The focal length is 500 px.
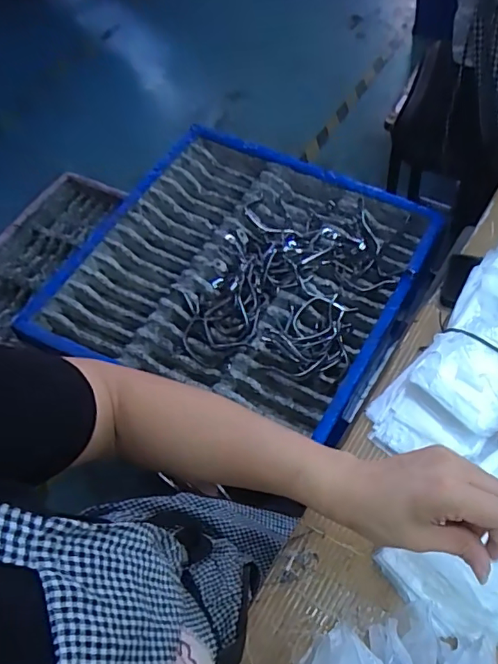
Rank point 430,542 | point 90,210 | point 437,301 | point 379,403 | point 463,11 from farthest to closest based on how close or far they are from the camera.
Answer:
point 90,210 > point 463,11 > point 437,301 > point 379,403 > point 430,542

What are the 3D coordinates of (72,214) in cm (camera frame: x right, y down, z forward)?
(-46.5, -29.3, 168.6)

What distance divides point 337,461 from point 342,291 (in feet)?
1.952

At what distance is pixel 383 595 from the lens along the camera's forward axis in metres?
0.421

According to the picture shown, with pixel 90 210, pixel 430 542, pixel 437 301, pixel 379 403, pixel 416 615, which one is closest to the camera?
pixel 430 542

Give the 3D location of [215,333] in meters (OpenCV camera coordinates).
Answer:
(-0.047, 0.014, 0.912)

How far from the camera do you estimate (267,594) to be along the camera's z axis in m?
0.439

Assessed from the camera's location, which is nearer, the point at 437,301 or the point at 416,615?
the point at 416,615

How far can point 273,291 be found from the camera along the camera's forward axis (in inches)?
36.47

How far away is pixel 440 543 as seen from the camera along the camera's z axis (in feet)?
0.968

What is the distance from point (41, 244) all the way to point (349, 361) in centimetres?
109.1

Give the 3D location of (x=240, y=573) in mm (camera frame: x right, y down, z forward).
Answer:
(-9, 238, 464)

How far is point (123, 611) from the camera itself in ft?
0.842

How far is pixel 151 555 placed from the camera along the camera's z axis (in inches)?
11.71

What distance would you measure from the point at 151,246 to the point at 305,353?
40.0 centimetres

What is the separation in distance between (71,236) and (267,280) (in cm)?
85.5

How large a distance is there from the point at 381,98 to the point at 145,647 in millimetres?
2138

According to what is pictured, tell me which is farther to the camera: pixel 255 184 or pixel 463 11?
pixel 255 184

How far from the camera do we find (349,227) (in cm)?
97.0

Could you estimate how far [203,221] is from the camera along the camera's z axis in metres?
1.088

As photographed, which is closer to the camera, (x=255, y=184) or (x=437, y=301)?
(x=437, y=301)

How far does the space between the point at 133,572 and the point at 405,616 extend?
0.250 m

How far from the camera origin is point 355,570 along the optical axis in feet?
1.444
